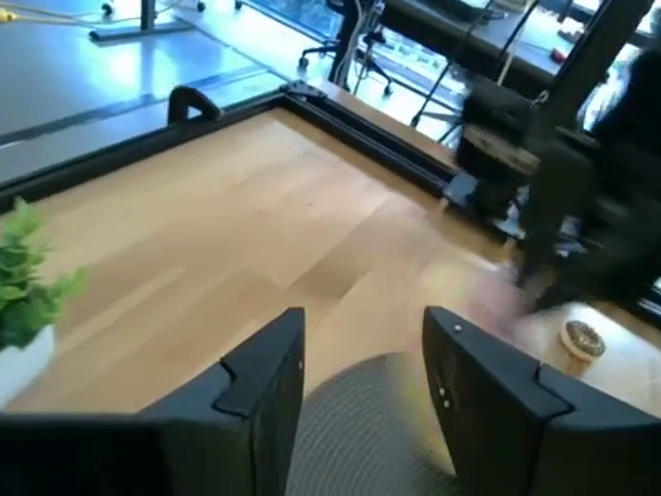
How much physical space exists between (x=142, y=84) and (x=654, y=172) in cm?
331.1

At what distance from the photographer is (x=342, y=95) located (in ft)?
2.768

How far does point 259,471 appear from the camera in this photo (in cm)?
6.0

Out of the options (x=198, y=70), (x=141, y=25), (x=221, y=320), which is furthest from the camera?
(x=141, y=25)

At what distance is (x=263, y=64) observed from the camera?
375.0 cm

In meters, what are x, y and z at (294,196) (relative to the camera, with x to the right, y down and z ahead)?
(-0.048, -0.066, 0.573)

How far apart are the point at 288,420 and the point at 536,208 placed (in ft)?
0.567

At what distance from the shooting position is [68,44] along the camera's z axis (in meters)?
3.089

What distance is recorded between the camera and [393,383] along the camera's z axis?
40.2 centimetres

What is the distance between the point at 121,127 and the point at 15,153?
0.583m

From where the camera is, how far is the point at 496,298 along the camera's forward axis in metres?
0.542

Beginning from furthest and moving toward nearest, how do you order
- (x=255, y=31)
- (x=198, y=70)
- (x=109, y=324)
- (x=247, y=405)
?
(x=255, y=31) > (x=198, y=70) > (x=109, y=324) > (x=247, y=405)

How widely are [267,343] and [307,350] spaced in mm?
328

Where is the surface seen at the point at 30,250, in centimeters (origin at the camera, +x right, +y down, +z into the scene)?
(-17.5, 0.1, 25.4)

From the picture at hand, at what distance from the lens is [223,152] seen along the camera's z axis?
60.1 centimetres

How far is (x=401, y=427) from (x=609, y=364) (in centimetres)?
29.7

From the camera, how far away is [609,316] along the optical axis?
582 mm

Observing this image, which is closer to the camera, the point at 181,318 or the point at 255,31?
the point at 181,318

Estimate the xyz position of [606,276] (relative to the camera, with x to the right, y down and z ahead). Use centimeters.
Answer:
(12.4, 1.3, 20.1)

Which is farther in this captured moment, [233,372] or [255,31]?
[255,31]

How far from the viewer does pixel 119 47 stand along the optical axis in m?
3.295

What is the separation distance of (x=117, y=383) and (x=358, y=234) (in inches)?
12.59
